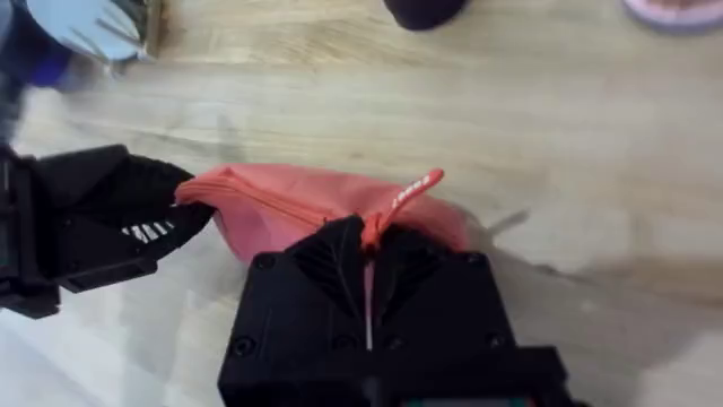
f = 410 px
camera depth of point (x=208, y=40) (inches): 18.9
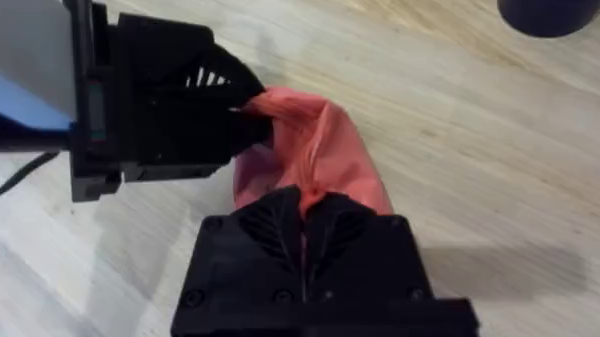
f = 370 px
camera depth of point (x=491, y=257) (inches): 10.3
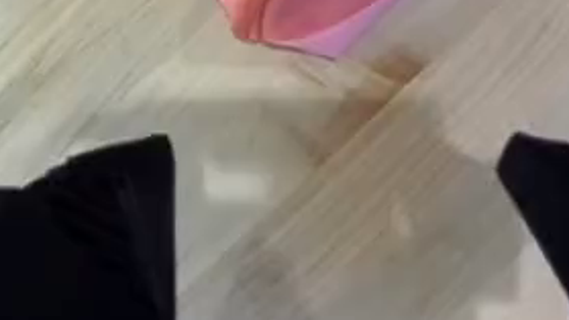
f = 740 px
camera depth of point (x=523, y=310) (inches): 14.6
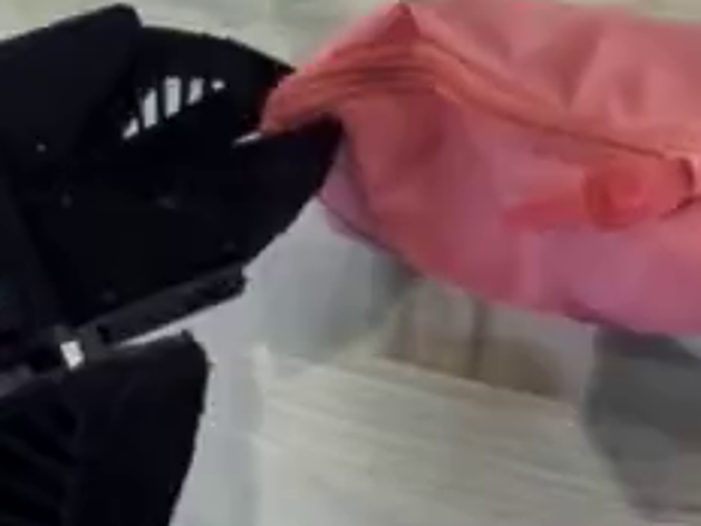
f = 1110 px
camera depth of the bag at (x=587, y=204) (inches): 11.7
